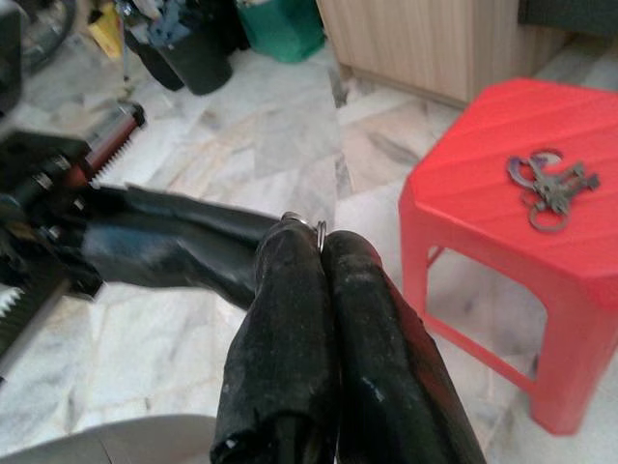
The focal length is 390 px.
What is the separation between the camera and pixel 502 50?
937mm

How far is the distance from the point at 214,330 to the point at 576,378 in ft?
2.56

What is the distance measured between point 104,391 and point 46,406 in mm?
194

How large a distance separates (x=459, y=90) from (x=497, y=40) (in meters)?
0.14

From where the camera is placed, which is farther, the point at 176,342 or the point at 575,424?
the point at 176,342

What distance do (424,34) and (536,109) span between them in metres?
0.58

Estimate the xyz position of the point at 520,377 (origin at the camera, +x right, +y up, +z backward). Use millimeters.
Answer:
(326, -226, -592)

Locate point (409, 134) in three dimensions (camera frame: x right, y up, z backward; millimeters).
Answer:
(291, 282, -1117)

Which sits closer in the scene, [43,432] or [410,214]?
[410,214]

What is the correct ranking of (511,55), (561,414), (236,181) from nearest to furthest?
(561,414) → (511,55) → (236,181)

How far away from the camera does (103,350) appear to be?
1089 millimetres

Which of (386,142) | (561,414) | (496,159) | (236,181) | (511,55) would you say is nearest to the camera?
(496,159)

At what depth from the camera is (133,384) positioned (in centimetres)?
98.4

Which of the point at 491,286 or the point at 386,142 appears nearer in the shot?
the point at 491,286

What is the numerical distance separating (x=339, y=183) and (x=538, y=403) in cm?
71.1

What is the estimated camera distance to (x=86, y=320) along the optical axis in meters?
1.19

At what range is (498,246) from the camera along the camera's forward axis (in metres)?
0.41

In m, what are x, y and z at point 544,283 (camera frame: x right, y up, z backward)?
(0.242, -0.054, -0.394)

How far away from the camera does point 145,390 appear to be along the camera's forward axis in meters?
0.96

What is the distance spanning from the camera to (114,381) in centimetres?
101.2

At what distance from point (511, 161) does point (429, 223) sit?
0.382 ft

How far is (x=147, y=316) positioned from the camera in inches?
43.40

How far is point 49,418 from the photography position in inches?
39.99
